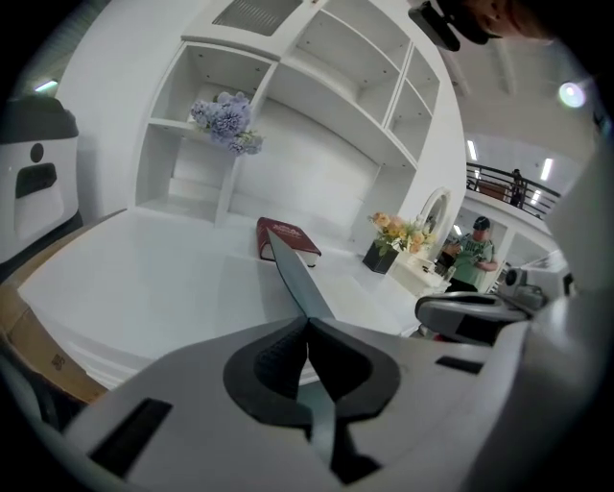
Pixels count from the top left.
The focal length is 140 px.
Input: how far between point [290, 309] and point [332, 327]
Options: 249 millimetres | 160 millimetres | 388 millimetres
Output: 160 millimetres
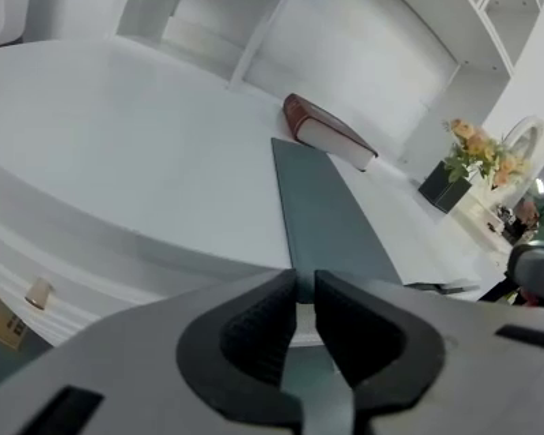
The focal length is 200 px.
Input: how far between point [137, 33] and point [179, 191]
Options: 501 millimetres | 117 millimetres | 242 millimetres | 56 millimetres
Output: 501 millimetres
